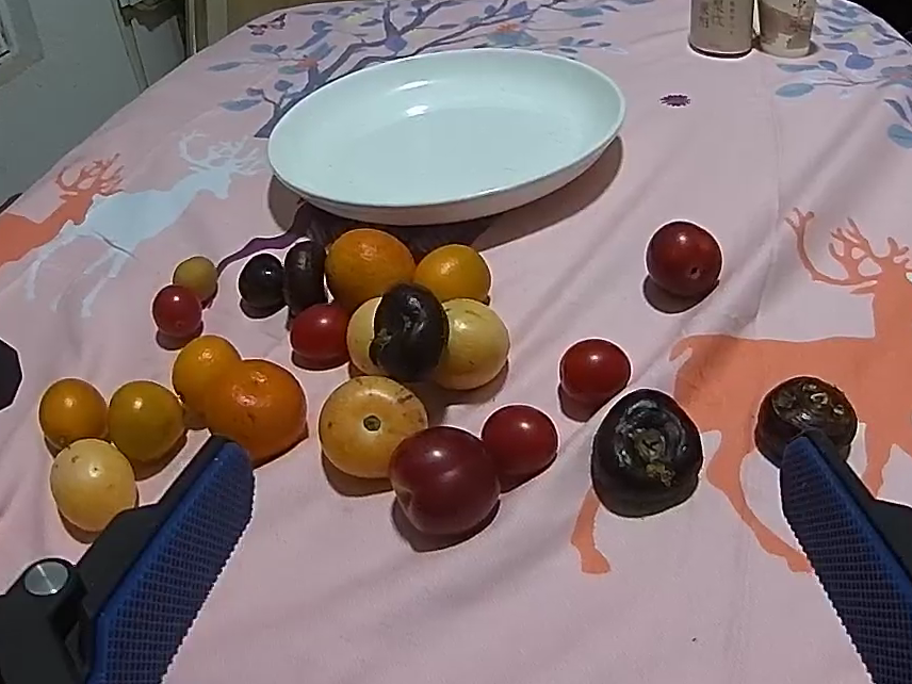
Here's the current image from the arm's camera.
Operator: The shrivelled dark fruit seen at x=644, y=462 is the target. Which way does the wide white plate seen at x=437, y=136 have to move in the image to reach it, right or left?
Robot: right
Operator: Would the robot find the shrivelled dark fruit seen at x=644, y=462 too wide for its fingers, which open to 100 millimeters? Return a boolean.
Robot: false
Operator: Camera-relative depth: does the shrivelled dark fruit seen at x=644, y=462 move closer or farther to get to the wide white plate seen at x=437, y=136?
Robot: farther
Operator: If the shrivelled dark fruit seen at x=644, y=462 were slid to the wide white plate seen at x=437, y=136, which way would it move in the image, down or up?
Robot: up
